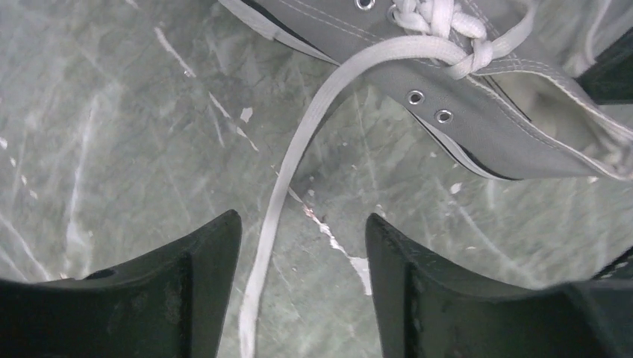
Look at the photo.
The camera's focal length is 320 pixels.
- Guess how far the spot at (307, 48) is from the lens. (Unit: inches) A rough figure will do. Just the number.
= 7
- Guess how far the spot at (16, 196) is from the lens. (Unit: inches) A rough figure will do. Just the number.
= 7
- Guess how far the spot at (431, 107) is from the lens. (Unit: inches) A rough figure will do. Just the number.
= 6
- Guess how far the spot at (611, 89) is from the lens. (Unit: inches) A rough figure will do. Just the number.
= 6
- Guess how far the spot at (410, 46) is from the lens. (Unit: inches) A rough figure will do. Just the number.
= 5
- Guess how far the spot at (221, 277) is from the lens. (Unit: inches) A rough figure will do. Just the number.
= 4
